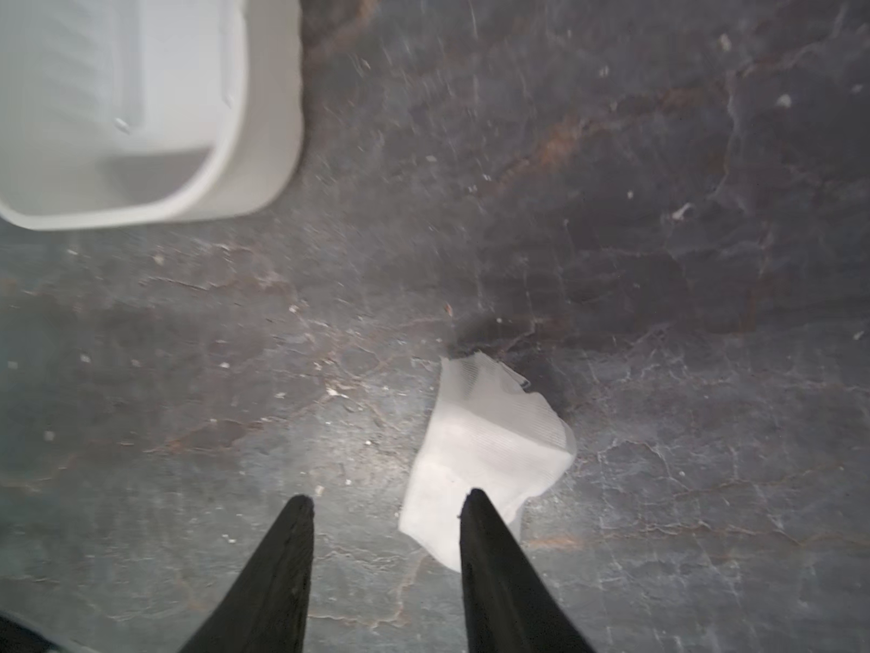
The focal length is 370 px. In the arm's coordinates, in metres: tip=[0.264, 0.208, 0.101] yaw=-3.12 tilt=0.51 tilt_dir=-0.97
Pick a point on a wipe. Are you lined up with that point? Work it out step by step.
Wipe: at (485, 451)
Spot straight below the gripper: (424, 443)
Error right in the image ≈ 0.024 m
Error up in the image ≈ -0.001 m
Image right, in the arm's axes = (cos(yaw), sin(yaw)) = (cos(-3.12), sin(-3.12)) = (-1.000, -0.022)
Image up, in the arm's axes = (-sin(yaw), cos(yaw)) = (0.022, -1.000)
Move = error right × image right + error up × image up = 0.024 × (-1.000, -0.022) + (-0.001) × (0.022, -1.000) = (-0.024, 0.000) m
New position = tip + move = (0.264, 0.208) + (-0.024, 0.000) = (0.240, 0.208) m
Distance to move = √((-0.024)² + 0.000²) = 0.024 m
Lined up (within 0.02 m)? 0.024 ≥ 0.02, so no
